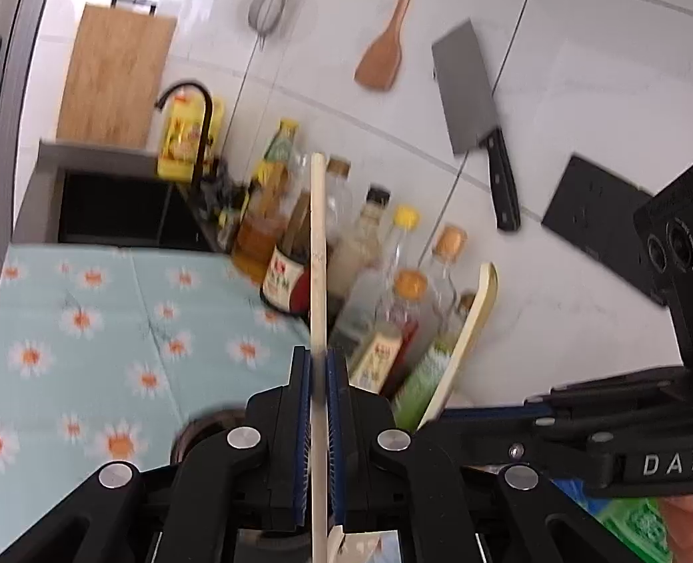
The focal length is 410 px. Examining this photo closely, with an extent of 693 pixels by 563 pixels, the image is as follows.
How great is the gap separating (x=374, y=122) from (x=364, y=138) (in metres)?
0.032

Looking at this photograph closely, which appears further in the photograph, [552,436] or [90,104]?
[90,104]

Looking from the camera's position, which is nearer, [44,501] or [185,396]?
[44,501]

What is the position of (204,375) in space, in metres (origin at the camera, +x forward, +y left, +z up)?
(0.481, 0.175, -0.118)

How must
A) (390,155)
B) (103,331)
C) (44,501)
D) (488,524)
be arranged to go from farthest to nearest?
(390,155) > (103,331) > (44,501) > (488,524)

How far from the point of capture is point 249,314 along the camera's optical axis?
0.633m

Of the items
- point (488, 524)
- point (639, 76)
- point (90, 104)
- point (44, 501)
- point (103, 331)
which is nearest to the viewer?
point (488, 524)

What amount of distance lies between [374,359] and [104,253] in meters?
0.479

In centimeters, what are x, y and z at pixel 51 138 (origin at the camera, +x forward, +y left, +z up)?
(83.0, 77.2, 36.6)

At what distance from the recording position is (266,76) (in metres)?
0.936

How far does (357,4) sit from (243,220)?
0.477m

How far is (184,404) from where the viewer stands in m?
0.426

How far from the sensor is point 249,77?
1017mm

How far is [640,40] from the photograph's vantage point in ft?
1.005

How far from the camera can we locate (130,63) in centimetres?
82.6

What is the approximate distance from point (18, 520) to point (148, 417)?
7.53 inches

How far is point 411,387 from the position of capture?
497mm

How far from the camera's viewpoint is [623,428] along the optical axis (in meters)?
0.097

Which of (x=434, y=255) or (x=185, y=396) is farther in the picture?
(x=434, y=255)

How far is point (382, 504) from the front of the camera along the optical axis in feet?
0.232

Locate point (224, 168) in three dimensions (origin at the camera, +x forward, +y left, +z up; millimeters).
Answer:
(1078, 338, 311)

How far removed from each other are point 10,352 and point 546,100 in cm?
69.4

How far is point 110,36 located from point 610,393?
112.4 centimetres
